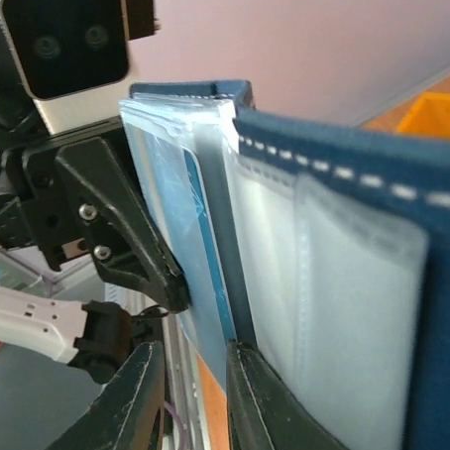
wrist camera vertical offset from the gripper axis to the thin blue card at (203, 238)
up by 0.028 m
How far must the end effector move forward until its tips are level with the thin blue card at (203, 238)?
0.013 m
